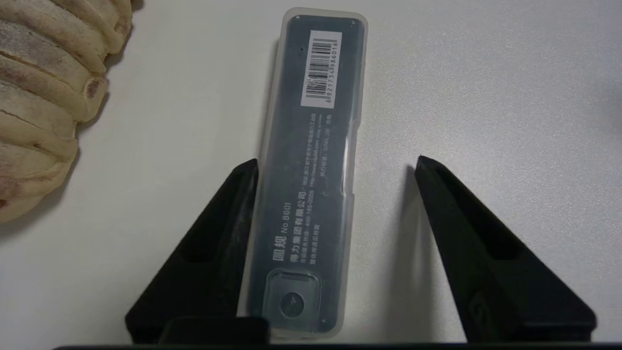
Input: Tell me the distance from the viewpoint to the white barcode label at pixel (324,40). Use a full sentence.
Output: The white barcode label at pixel (324,40) has a depth from the camera of 124 millimetres.
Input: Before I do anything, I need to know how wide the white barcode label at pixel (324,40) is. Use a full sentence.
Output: Measured across, the white barcode label at pixel (324,40) comes to 13 millimetres.
